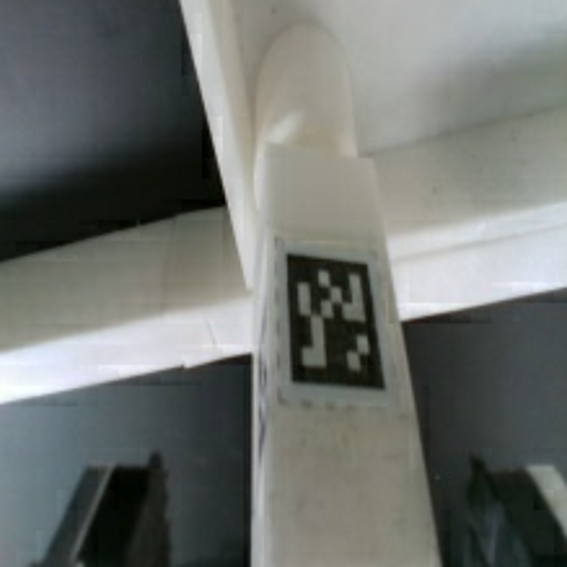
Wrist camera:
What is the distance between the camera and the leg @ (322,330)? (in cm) Around 8.9 centimetres.
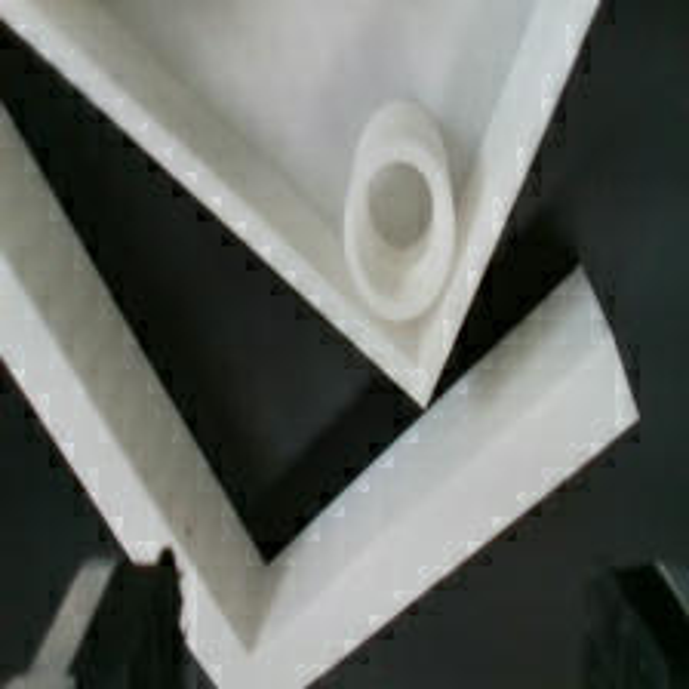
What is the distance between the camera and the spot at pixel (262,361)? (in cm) Around 19.4 centimetres.
